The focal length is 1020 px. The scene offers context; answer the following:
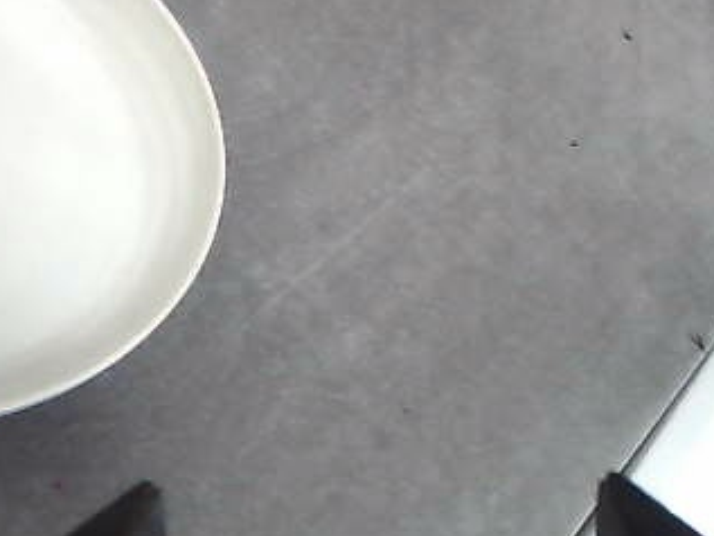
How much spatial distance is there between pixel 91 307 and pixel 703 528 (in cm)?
26.7

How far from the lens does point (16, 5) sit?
1.116 feet

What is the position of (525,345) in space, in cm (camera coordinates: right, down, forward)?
(7.0, 3.2, 42.0)

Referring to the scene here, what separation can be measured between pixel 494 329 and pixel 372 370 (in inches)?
2.35

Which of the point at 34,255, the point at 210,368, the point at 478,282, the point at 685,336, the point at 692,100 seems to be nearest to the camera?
the point at 34,255

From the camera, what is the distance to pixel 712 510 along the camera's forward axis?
1.392 feet

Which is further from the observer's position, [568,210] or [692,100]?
[692,100]

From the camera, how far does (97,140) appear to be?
336 mm

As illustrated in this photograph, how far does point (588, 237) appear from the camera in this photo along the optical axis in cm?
45.5

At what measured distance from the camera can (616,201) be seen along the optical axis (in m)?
0.470

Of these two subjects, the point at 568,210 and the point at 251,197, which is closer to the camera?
the point at 251,197

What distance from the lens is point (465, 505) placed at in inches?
15.02

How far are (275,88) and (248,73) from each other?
12mm

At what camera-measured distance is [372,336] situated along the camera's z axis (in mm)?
393

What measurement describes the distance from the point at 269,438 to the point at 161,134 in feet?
0.367

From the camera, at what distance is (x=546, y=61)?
48.5 centimetres

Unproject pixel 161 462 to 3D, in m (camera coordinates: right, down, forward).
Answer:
(-0.065, 0.065, 0.343)

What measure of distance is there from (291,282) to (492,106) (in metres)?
0.138

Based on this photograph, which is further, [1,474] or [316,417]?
[316,417]

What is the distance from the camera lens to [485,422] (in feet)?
1.306

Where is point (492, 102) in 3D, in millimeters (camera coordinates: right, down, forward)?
(61, -75, 462)

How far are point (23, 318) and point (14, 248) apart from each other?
0.026 meters

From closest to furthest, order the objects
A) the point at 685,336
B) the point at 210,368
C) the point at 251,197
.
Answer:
the point at 210,368 → the point at 251,197 → the point at 685,336
